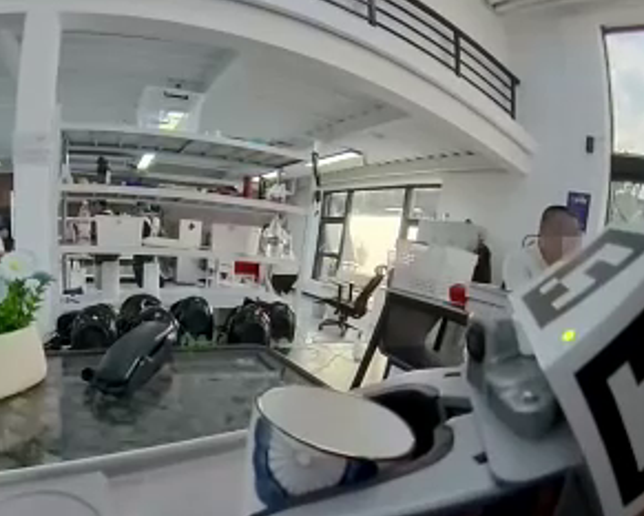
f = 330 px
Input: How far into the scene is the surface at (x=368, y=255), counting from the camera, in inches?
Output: Approximately 266.8 in.
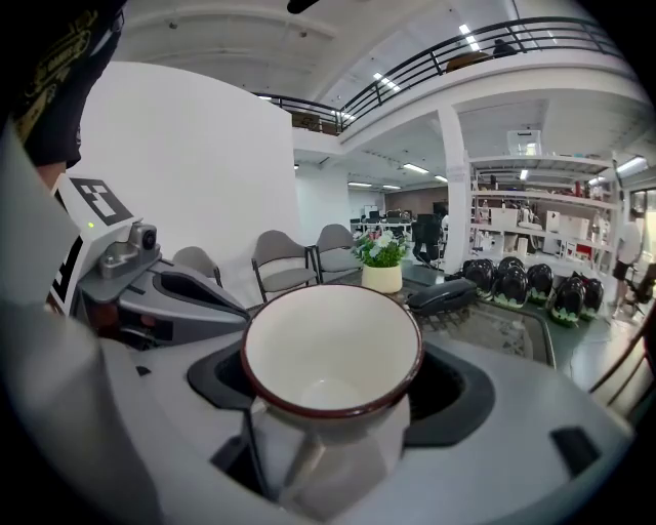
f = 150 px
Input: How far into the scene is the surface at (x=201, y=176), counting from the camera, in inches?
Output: Approximately 36.9 in.
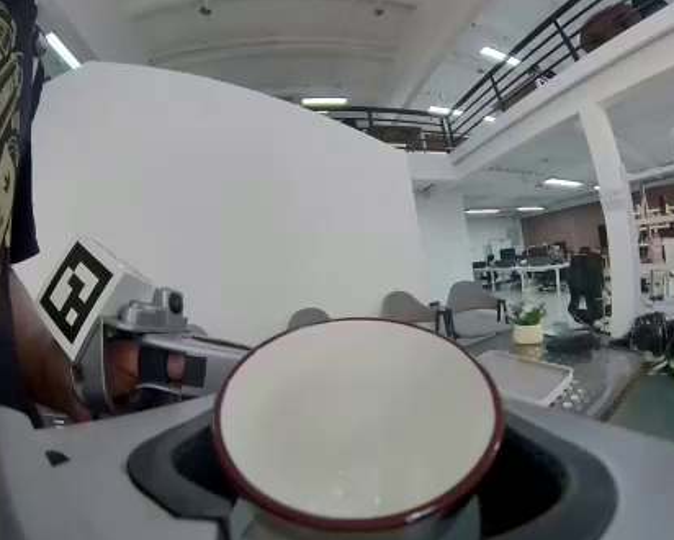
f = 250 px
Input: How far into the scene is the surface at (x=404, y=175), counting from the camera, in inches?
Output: Approximately 82.1 in.
